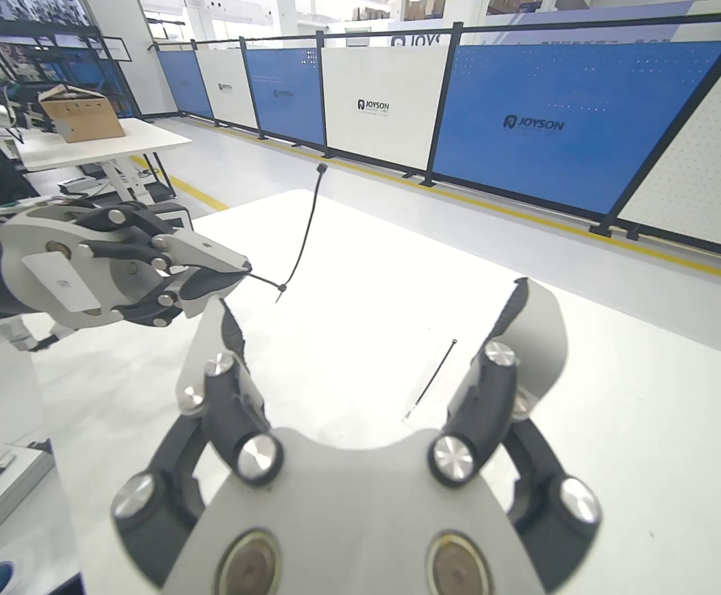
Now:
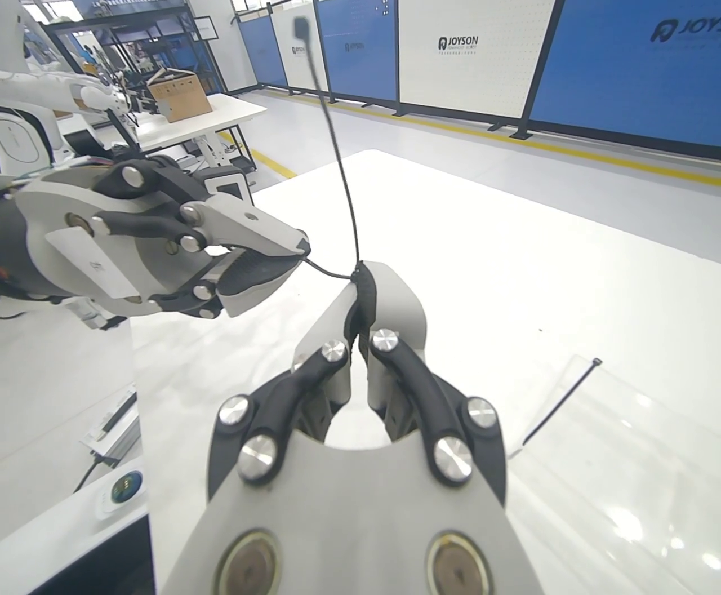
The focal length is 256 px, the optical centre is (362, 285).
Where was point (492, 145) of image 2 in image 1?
[405, 189]
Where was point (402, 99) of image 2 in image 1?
[329, 144]
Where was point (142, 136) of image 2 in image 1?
[28, 153]
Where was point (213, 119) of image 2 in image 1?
[127, 144]
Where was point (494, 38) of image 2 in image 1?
[402, 107]
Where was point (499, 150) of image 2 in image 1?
[411, 194]
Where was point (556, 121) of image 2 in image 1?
[451, 175]
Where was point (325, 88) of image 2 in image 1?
[254, 125]
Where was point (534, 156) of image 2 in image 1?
[437, 201]
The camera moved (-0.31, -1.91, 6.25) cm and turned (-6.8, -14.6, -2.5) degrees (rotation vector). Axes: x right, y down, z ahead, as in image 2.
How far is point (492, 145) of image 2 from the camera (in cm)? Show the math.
In image 1: (405, 189)
Lens distortion: small
Without the rotation = (405, 189) rotated by (6.8, 14.6, 2.5) degrees = (487, 146)
Parallax in x = 487 − 492 = -5 px, too small to triangulate
Estimated depth ≈ 199.9 cm
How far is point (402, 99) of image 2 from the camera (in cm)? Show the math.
In image 1: (329, 144)
Lens distortion: small
Without the rotation = (329, 144) rotated by (6.8, 14.6, 2.5) degrees = (402, 101)
Parallax in y = 101 − 99 = 2 px, too small to triangulate
Estimated depth ≈ 270.7 cm
